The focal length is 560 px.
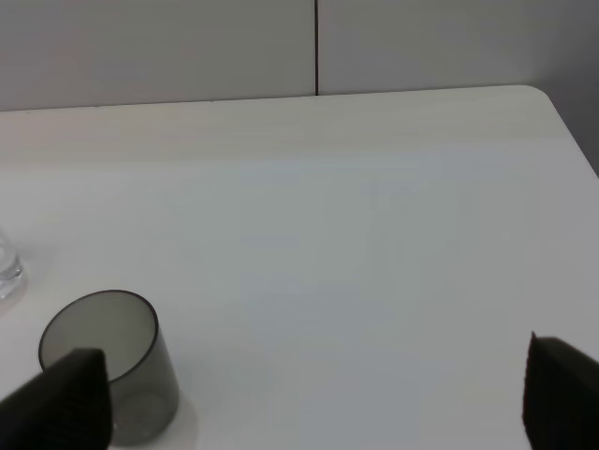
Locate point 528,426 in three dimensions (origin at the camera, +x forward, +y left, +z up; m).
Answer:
(0.117, -0.047, -0.040)

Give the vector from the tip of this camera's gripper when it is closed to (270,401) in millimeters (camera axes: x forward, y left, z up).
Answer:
(288, 25, -93)

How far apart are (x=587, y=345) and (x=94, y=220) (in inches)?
17.54

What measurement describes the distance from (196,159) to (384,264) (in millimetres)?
248

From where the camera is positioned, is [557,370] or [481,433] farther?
[481,433]

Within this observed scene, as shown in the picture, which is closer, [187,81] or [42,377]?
[42,377]

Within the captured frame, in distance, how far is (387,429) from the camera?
390 mm

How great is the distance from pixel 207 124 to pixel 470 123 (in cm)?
30.3

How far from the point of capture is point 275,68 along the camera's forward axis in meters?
0.68

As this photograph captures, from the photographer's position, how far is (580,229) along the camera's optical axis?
51.5 cm

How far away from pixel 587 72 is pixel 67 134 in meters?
0.63

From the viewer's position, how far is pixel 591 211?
0.53 m

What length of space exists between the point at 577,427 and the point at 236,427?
330 millimetres

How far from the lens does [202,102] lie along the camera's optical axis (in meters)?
0.70

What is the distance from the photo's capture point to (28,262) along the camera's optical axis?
0.52 m

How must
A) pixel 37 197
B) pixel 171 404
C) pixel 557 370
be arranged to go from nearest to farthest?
pixel 557 370, pixel 171 404, pixel 37 197

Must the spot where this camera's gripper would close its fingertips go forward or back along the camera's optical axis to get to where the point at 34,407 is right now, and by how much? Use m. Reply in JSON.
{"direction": "back", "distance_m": 0.026}

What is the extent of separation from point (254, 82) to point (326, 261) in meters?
0.29

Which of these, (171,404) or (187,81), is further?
(187,81)

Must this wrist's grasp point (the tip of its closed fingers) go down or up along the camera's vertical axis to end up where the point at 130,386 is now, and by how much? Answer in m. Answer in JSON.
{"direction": "down", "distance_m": 0.059}

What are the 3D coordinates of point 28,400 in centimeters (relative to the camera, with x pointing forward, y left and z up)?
(9.5, 4.5, -2.9)

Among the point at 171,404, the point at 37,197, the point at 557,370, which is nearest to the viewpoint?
the point at 557,370

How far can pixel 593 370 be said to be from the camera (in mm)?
98

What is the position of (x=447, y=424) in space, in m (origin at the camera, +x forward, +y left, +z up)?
(0.390, -0.103, -0.134)

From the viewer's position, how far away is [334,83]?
0.69 meters

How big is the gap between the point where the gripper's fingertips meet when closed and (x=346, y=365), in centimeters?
31.6

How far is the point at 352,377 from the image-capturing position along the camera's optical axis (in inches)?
16.49
